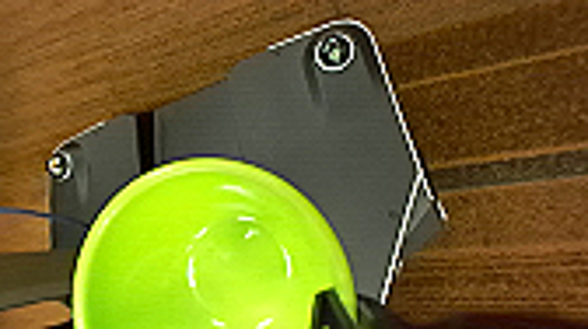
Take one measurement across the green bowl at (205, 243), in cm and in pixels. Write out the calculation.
Physical size ≈ 11.7 cm
Opposite edges: (85, 243), (337, 243)
Size in pixels = 337 - 85 = 252 px
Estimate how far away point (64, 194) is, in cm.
58.8
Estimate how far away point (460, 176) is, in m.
0.62
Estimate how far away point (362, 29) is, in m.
0.43
